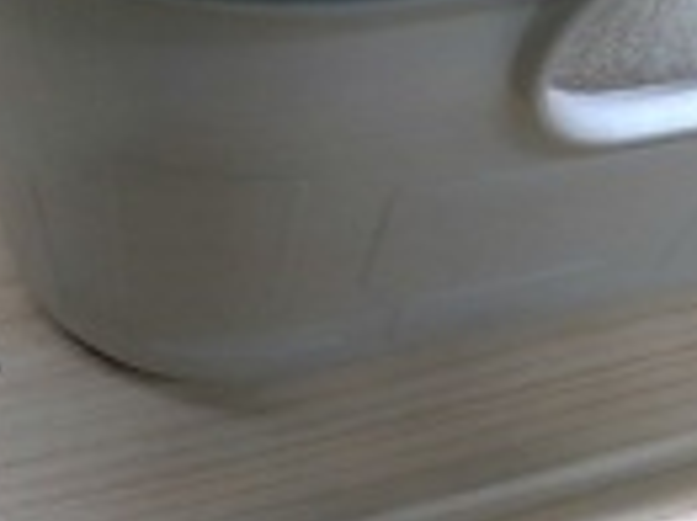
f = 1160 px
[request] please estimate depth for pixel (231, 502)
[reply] About 0.143 meters.
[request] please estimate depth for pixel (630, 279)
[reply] About 0.157 meters.
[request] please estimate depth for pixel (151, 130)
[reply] About 0.106 meters.
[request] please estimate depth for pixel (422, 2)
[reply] About 0.087 meters.
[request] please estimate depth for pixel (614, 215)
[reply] About 0.137 meters.
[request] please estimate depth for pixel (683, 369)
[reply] About 0.166 meters.
